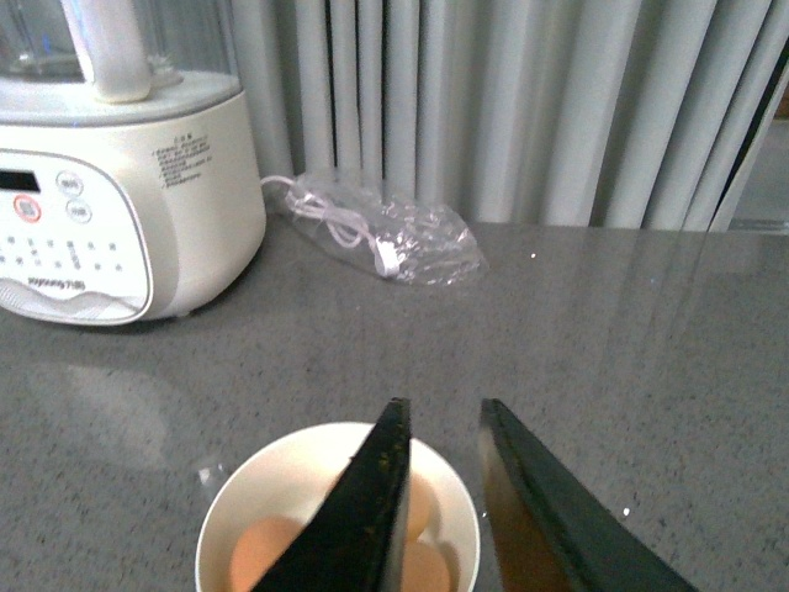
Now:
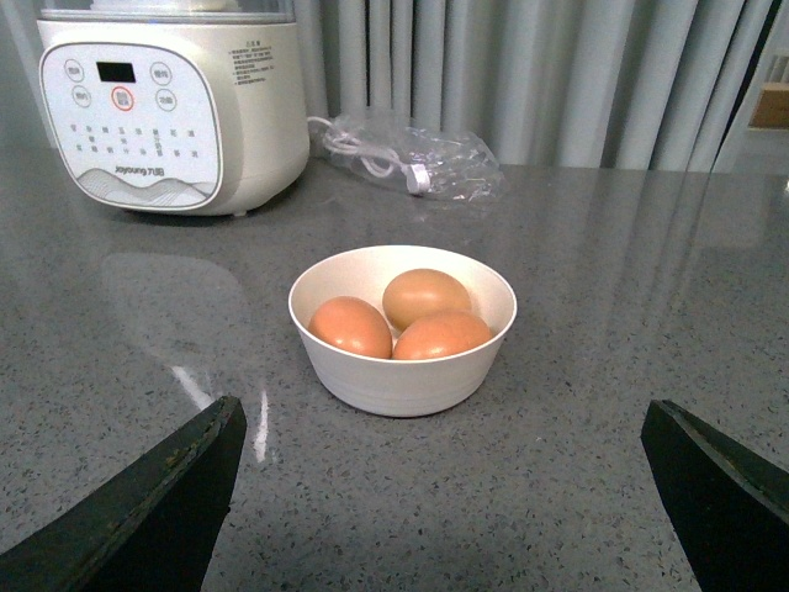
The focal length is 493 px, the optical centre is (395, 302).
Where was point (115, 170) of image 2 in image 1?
[28, 282]
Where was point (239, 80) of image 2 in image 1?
[168, 182]
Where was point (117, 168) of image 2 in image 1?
[30, 280]
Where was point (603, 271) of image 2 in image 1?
[590, 403]
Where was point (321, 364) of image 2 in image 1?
out of view
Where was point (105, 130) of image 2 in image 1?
[11, 240]
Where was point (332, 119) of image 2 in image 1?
[295, 177]
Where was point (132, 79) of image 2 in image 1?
[36, 188]
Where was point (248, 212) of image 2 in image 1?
[192, 312]
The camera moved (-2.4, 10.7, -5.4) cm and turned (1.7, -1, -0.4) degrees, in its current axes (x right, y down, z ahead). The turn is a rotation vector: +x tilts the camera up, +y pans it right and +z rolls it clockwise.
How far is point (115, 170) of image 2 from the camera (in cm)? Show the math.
In image 1: (28, 282)
Lens distortion: small
Corrected for the turn = (28, 282) rotated by (-1.7, 1, 0.4) degrees = (42, 294)
Parallax in y = 294 - 170 = 124 px
Pixels from centre = 294 - 302 = -8 px
Depth = (focal length × move down - pixels from centre × move ahead) / parallax = (493 × 10.7 - (-8) × (-5.4)) / 124 = (5275.1 - 43.2) / 124 = 5231.9 / 124 = 42.2 cm
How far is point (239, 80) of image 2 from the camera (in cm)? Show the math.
In image 1: (168, 182)
Lens distortion: small
Corrected for the turn = (168, 182) rotated by (-1.7, 1, 0.4) degrees = (181, 197)
Parallax in y = 197 - 80 = 117 px
Pixels from centre = 197 - 302 = -105 px
Depth = (focal length × move down - pixels from centre × move ahead) / parallax = (493 × 10.7 - (-105) × (-5.4)) / 117 = (5275.1 - 567) / 117 = 4708.1 / 117 = 40.2 cm
